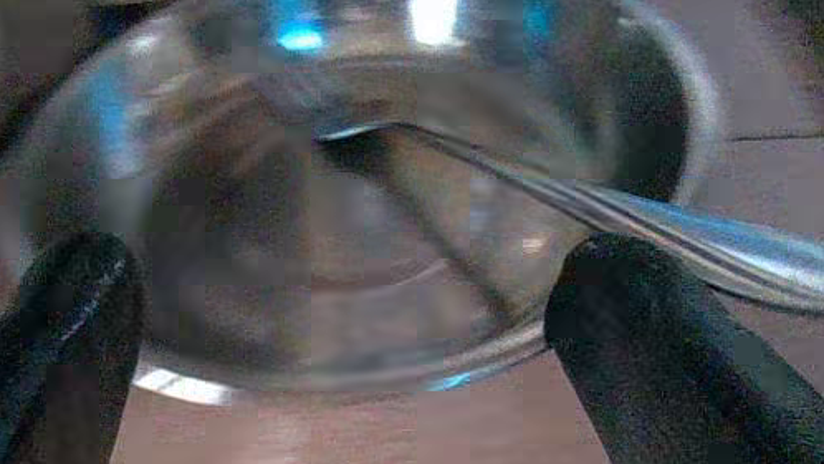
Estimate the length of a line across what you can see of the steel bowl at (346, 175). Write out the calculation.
Real size ≈ 17.9 cm
Edges: (5, 212), (714, 136)
Size in the image = sqrt((714 - 5)^2 + (212 - 136)^2) = 713 px
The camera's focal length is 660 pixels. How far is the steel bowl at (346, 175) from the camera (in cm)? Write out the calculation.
Depth = focal length * real size / size in the image = 660 * 17.9 / 713 = 16.6 cm
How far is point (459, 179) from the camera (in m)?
0.183
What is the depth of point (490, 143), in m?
0.189
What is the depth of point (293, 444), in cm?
14.1
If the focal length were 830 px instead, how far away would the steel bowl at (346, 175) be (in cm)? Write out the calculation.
Depth = focal length * real size / size in the image = 830 * 17.9 / 713 = 20.8 cm
